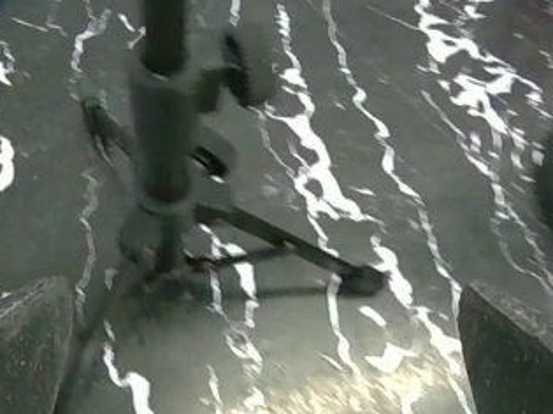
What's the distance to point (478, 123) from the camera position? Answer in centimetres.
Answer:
Point (478, 123) sits about 36.6 cm away.
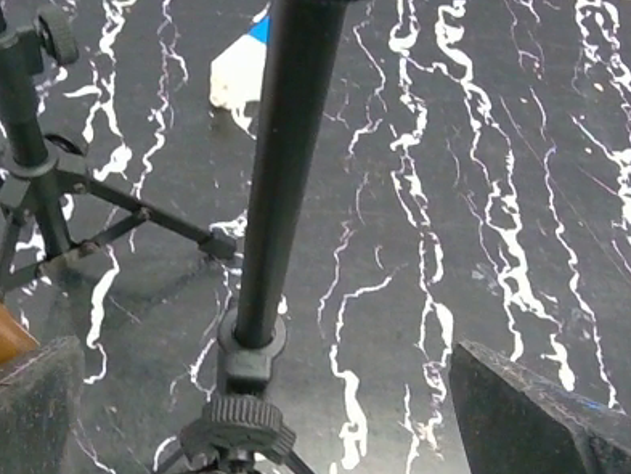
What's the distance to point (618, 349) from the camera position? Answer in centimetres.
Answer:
Point (618, 349) sits about 38.1 cm away.
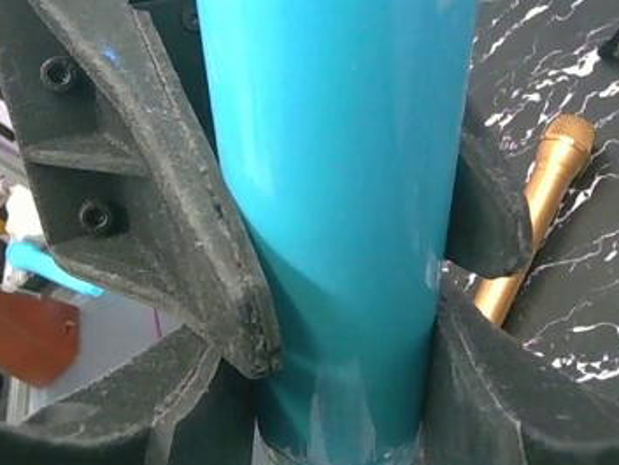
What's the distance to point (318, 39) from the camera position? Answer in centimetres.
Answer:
Point (318, 39) sits about 7.3 cm away.
